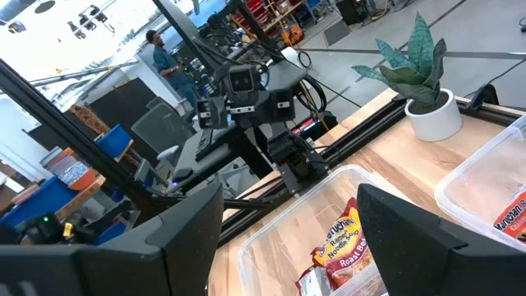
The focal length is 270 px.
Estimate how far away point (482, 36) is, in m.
2.400
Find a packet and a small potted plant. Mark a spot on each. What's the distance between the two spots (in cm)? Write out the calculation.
Packet: pixel (343, 255), depth ≈ 40.4 cm
Small potted plant: pixel (413, 76), depth ≈ 52.4 cm
Difference in the image plane ≈ 35.1 cm
Depth difference = 52.4 - 40.4 = 12.0 cm
Total distance = √(difference in the image plane² + depth difference²) = √(35.1² + 12.0²) = 37.1 cm
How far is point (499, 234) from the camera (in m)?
0.254
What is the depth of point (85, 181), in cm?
247.5
